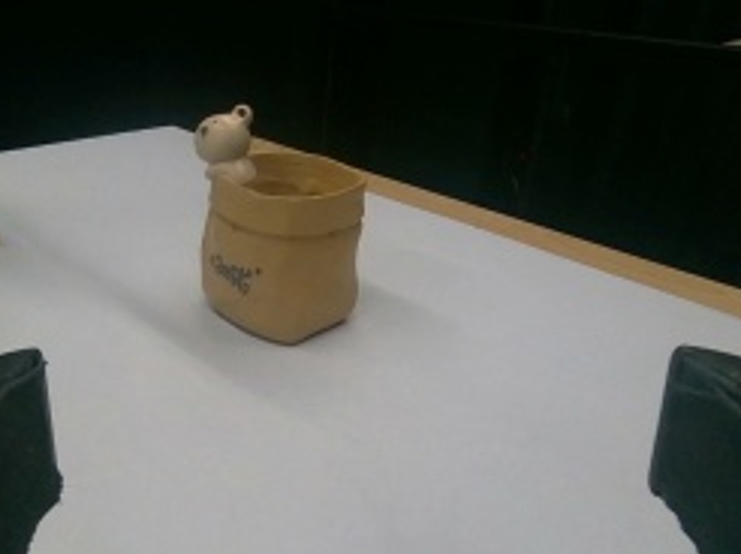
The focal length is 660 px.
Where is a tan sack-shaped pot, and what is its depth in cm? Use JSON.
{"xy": [284, 218], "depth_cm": 29.5}
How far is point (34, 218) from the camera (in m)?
0.465
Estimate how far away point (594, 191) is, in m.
1.810
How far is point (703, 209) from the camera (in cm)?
168.9
